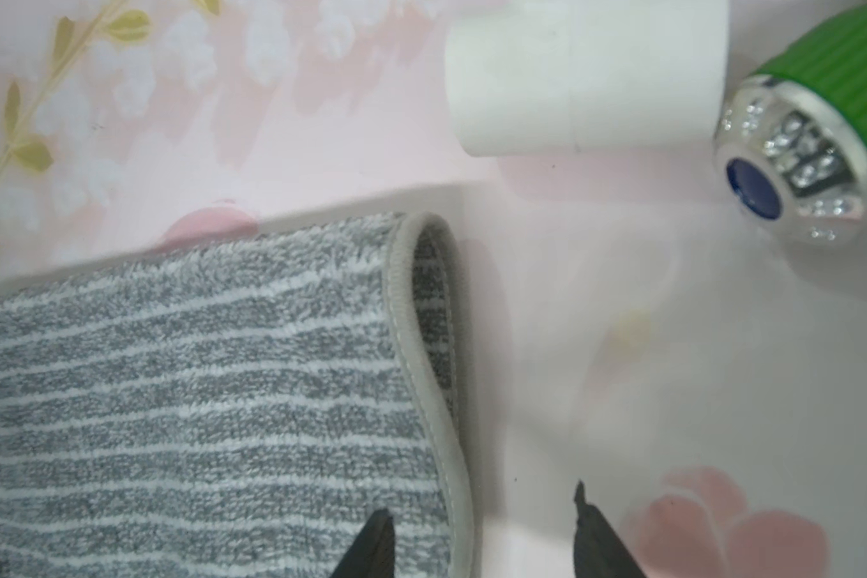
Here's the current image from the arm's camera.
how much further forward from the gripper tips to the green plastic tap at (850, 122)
0.7 in
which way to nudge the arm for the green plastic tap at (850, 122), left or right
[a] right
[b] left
a
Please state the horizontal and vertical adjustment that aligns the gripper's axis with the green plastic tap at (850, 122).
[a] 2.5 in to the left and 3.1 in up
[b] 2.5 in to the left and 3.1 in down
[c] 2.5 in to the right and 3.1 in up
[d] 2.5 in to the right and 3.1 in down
c
